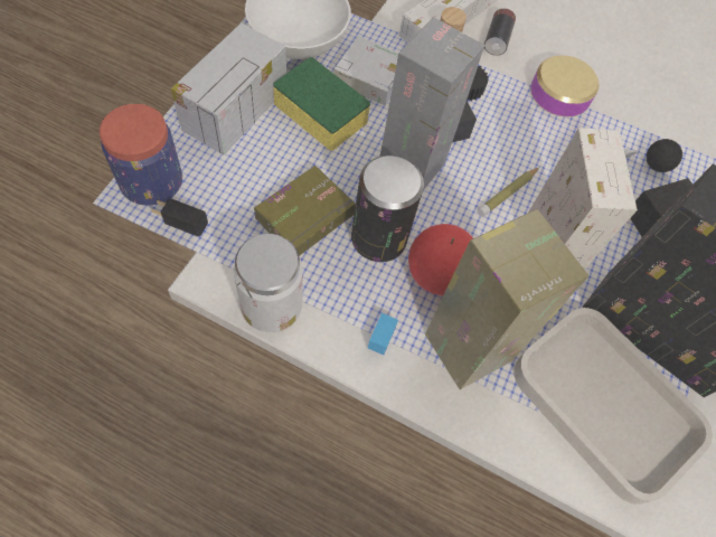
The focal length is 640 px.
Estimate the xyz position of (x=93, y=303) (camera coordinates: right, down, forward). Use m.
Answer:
(-0.692, 0.092, 1.661)

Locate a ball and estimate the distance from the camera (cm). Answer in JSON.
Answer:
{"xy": [663, 156], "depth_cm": 79.7}

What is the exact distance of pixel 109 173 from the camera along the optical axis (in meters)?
1.846

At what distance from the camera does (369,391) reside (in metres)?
0.666

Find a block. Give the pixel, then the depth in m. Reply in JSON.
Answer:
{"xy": [383, 333], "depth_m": 0.669}

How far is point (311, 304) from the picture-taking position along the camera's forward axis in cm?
70.4

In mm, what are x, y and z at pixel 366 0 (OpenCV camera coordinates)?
(30, -956, 2266)

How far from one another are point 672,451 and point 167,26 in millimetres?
2026

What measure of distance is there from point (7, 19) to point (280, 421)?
5.312ft

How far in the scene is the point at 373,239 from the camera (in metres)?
0.689

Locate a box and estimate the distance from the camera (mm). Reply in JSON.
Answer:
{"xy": [589, 192], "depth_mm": 591}

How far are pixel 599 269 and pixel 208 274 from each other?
45.6 cm

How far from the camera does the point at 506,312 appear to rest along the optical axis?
50.8 centimetres

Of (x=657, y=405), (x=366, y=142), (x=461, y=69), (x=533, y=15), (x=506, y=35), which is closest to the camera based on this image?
(x=461, y=69)

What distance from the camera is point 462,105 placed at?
2.303ft

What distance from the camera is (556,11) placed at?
0.958 metres

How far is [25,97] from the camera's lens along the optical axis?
194.7 centimetres

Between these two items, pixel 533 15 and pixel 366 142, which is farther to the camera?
pixel 533 15

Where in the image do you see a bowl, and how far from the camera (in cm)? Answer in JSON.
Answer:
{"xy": [300, 24], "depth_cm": 89.4}

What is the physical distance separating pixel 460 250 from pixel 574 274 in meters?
0.177

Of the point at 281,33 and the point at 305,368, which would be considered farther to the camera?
the point at 281,33
